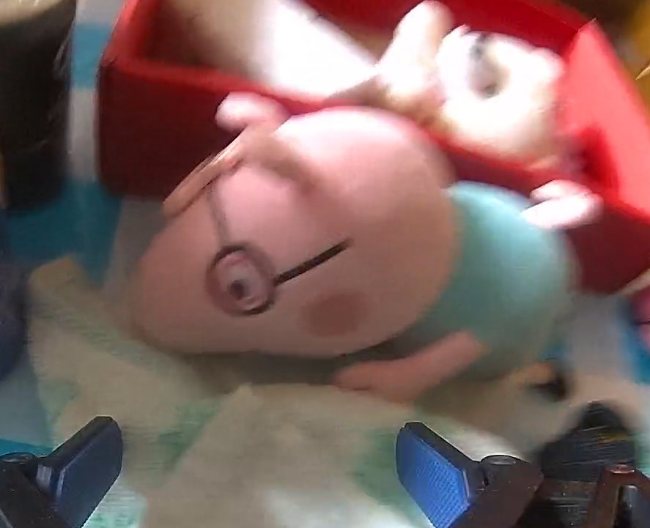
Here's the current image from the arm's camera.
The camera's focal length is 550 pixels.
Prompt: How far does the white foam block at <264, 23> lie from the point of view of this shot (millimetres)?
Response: 243 mm

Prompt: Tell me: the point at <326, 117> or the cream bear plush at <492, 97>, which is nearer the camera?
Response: the point at <326, 117>

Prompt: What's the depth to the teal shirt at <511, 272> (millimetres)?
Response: 175 mm

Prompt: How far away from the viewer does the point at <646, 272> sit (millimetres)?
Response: 270 mm

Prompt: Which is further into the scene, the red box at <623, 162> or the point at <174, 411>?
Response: the red box at <623, 162>

